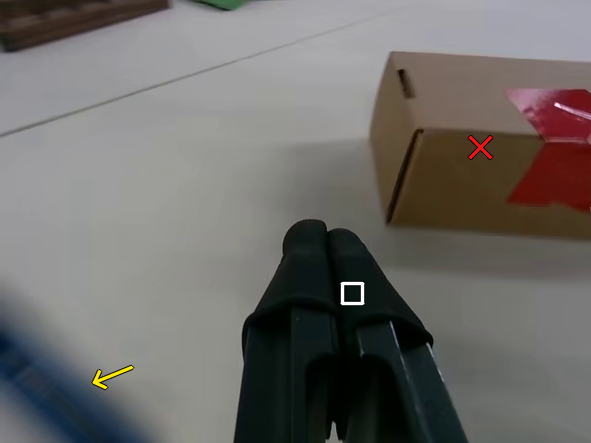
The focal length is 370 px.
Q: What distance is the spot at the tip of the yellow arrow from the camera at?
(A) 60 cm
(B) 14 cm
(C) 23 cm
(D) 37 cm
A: (B) 14 cm
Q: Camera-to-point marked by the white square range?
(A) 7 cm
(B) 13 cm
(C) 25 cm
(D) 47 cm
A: (A) 7 cm
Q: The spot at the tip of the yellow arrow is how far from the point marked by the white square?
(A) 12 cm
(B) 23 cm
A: (A) 12 cm
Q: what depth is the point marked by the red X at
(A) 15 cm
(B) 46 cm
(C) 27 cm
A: (A) 15 cm
